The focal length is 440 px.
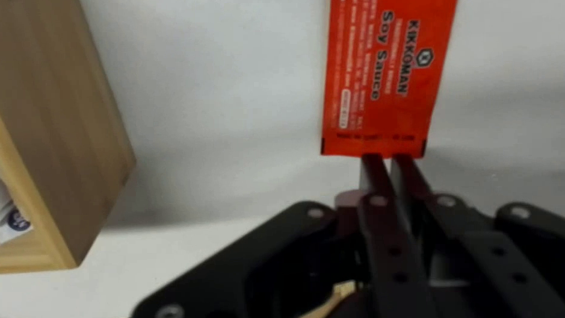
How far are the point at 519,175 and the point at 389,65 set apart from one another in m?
0.086

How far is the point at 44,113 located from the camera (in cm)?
13.6

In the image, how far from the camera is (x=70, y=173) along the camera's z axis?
14.8cm

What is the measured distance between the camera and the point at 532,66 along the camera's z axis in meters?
0.166

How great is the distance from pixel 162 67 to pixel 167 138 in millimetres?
33

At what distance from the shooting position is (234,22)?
0.530ft

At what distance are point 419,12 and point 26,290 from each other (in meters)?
0.248

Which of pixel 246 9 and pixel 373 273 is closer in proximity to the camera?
pixel 373 273

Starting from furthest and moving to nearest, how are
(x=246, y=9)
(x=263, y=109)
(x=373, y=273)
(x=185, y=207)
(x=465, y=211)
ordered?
(x=185, y=207), (x=263, y=109), (x=246, y=9), (x=465, y=211), (x=373, y=273)

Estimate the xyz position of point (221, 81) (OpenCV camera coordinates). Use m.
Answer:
(-0.024, -0.031, 0.176)

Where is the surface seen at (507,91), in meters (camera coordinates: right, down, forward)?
(0.091, -0.027, 0.173)

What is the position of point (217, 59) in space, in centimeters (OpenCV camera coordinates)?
(-2.5, -3.8, 17.0)

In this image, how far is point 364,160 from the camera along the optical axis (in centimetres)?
15.9

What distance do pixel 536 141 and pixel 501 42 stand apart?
5.2cm

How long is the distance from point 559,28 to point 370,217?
0.108 metres

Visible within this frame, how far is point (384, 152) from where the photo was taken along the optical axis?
190mm

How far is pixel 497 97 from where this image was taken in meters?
0.175

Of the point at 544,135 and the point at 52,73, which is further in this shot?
the point at 544,135

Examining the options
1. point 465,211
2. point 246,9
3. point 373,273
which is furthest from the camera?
point 246,9

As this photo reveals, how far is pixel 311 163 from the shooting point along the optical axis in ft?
0.646

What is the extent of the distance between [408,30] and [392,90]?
0.97 inches

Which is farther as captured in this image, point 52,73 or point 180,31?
point 180,31

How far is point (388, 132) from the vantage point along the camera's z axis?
7.26 inches
